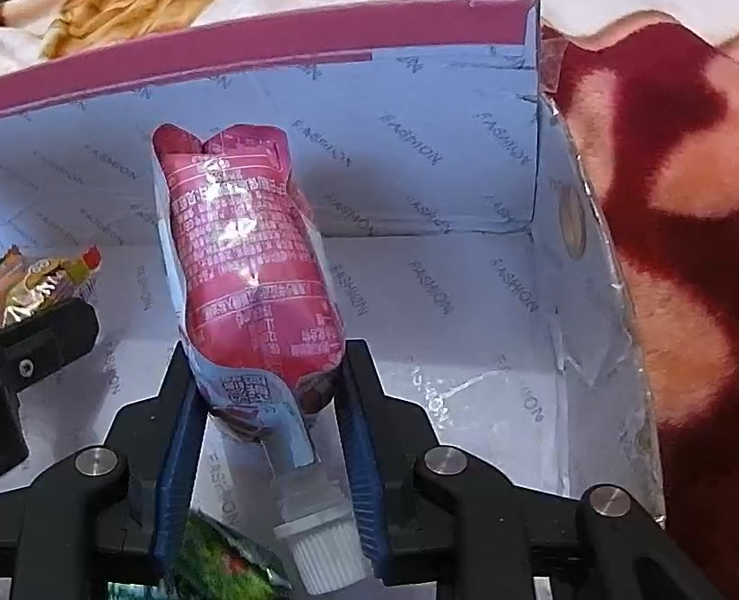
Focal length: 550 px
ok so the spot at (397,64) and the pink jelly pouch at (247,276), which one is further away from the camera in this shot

spot at (397,64)

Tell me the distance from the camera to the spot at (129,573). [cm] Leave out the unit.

7

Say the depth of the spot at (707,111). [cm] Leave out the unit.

16

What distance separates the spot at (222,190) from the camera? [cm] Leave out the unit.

9

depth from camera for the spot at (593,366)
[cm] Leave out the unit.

12

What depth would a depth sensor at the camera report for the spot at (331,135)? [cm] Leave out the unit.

16

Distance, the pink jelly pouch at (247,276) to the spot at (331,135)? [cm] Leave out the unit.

8

